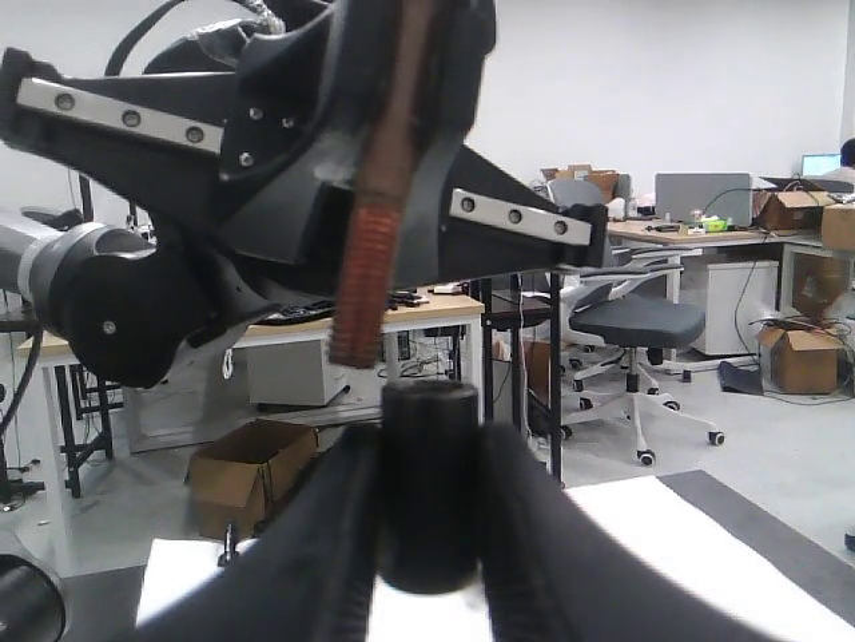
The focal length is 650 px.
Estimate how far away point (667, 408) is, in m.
2.82
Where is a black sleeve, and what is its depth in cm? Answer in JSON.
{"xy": [428, 468], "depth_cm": 10.7}
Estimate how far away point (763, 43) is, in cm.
468.6
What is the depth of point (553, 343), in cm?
226.6
